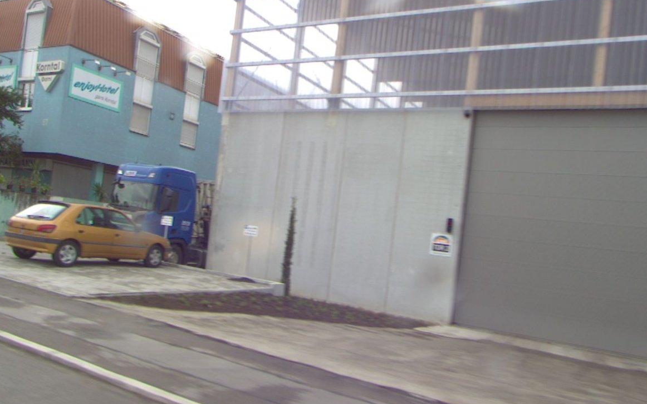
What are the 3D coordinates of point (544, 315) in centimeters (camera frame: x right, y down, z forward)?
(589, 294, 1467)

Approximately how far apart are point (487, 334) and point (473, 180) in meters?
4.22

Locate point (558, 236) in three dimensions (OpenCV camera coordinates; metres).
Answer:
(6.24, 0.89, 14.72)

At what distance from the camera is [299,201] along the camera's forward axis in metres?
18.3

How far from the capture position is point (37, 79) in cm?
2624

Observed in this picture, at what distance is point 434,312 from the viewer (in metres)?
15.7

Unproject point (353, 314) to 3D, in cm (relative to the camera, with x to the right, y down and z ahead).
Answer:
(87, 313, 1578)

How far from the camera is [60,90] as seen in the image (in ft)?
82.9

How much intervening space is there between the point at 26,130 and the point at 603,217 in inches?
979

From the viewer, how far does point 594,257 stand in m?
14.3

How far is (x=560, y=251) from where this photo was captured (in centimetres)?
1465

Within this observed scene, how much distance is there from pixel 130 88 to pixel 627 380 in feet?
83.0

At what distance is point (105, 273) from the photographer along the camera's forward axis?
11880 millimetres

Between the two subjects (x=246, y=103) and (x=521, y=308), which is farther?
(x=246, y=103)

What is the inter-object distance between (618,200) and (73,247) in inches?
520

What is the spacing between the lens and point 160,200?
1852 centimetres

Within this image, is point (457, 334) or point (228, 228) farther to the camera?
point (228, 228)

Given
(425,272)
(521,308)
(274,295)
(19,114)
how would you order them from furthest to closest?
(19,114)
(425,272)
(521,308)
(274,295)

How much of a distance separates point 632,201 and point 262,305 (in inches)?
378

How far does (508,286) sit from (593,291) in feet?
6.86

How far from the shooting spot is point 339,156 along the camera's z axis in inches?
700

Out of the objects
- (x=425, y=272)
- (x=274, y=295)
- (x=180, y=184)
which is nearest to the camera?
(x=274, y=295)

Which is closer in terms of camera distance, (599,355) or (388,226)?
(599,355)
